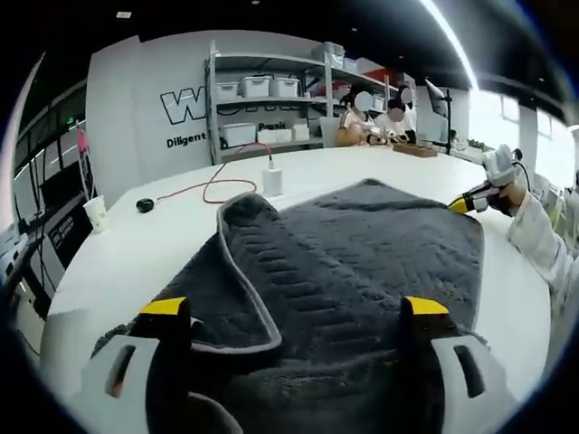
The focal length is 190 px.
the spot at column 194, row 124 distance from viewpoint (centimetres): 199.3
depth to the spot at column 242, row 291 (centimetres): 16.1
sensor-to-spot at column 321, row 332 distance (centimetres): 12.7
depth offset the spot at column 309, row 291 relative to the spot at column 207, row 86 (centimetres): -167.5
